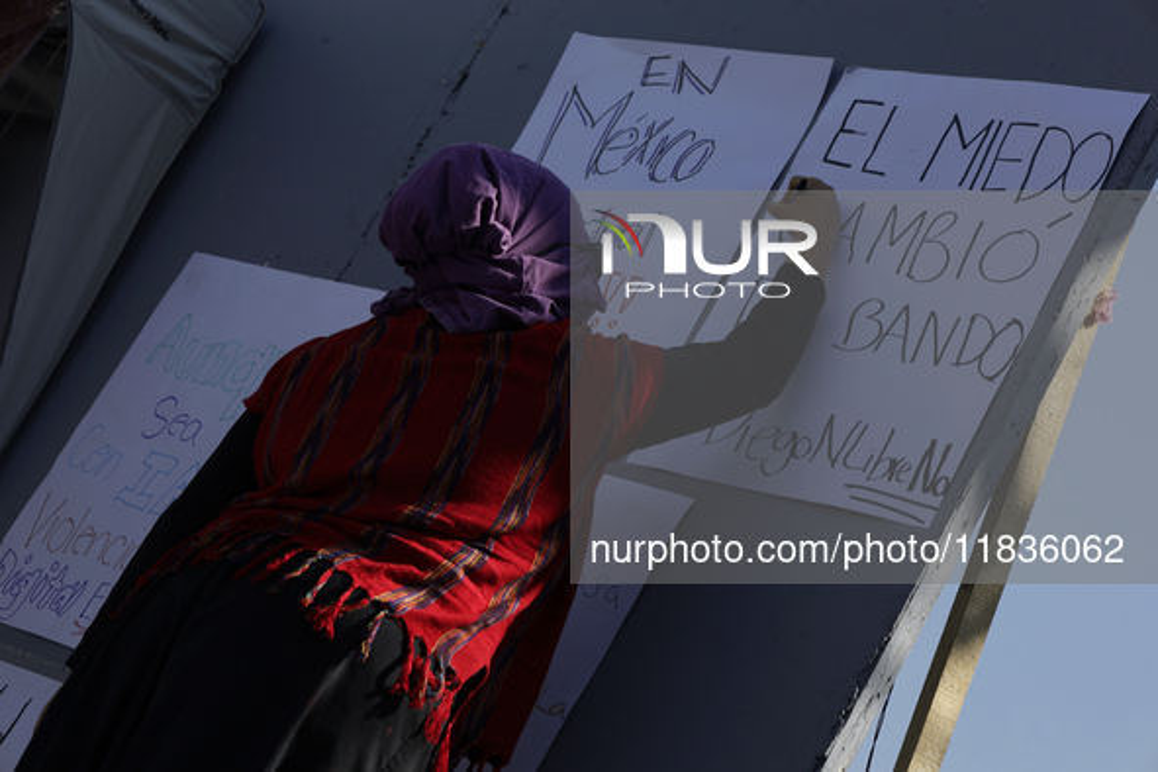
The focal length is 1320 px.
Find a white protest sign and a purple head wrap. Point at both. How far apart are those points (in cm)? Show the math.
White protest sign: at (917, 283), depth ≈ 183.8 cm
Purple head wrap: at (486, 243), depth ≈ 153.8 cm
Offset across the image ≈ 57.9 cm
Depth offset = 183.8 - 153.8 = 30.0 cm
Total distance = √(offset across the image² + depth offset²) = √(57.9² + 30.0²) = 65.2 cm
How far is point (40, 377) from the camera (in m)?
2.632
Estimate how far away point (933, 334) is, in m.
1.799
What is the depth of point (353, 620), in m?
1.412
